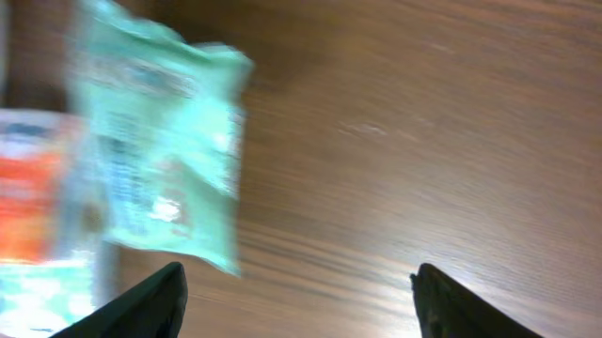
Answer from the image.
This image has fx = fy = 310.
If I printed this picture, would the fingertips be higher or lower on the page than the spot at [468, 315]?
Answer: Higher.
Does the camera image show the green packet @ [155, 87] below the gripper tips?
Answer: No.
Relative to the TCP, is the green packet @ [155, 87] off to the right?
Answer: No.
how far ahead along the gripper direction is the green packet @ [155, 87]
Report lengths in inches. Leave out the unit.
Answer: 2.3
